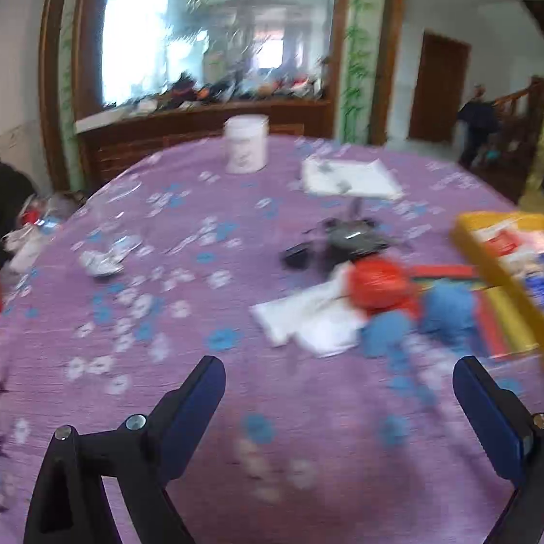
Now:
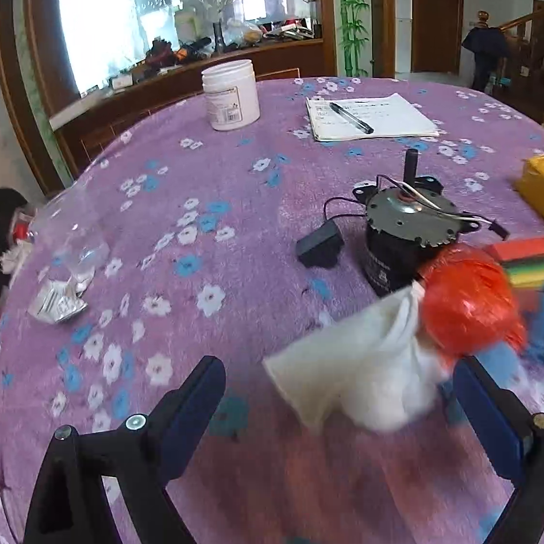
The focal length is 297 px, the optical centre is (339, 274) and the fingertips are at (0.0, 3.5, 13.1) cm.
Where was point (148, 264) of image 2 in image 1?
[176, 251]
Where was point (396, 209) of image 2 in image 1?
[345, 234]
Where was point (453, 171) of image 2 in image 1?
[402, 223]
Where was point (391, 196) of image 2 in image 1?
[343, 227]
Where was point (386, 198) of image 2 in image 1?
[340, 228]
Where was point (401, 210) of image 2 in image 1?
[348, 235]
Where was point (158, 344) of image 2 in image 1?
[181, 296]
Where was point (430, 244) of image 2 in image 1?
[359, 253]
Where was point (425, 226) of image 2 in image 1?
[358, 244]
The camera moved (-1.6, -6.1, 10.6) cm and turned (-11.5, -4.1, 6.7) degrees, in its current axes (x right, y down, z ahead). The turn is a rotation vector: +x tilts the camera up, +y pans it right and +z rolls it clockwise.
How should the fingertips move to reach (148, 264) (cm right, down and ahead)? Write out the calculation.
Same point in image 1: (176, 251)
Lens distortion: significant, but it mostly cancels in the depth
Without the rotation = (176, 251) rotated by (11.5, 4.1, -6.7) degrees = (193, 210)
Disparity in y = 210 - 264 = -54 px
Pixels from centre = 210 - 274 = -64 px
Depth = (focal length × move down - pixels from centre × move ahead) / disparity = (297 × (-6.1) - (-64) × 10.6) / (-54) = (-1811.7 - (-678.4)) / (-54) = -1133.3 / (-54) = 21.0 cm
Right of the camera ≈ -15.9 cm
Down from the camera ≈ -0.9 cm
From the fingertips = (right, down, depth) - fingertips = (-15.9, -0.9, 21.0) - (0.0, 3.5, 13.1) = (-15.9, -4.4, 7.9) cm
Would closing now pinch that exact spot? no
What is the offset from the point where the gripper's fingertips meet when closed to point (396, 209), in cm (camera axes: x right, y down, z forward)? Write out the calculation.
Same point in image 1: (345, 234)
Lens distortion: small
Without the rotation = (345, 234) rotated by (11.5, 4.1, -6.7) degrees = (359, 169)
Disparity in y = 169 - 209 = -40 px
Pixels from centre = 169 - 274 = -105 px
Depth = (focal length × move down - pixels from centre × move ahead) / disparity = (297 × (-6.1) - (-105) × 10.6) / (-40) = (-1811.7 - (-1113)) / (-40) = -698.7 / (-40) = 17.5 cm
Right of the camera ≈ 3.4 cm
Down from the camera ≈ -4.0 cm
From the fingertips = (right, down, depth) - fingertips = (3.4, -4.0, 17.5) - (0.0, 3.5, 13.1) = (3.4, -7.5, 4.4) cm
Would closing now pinch that exact spot? no
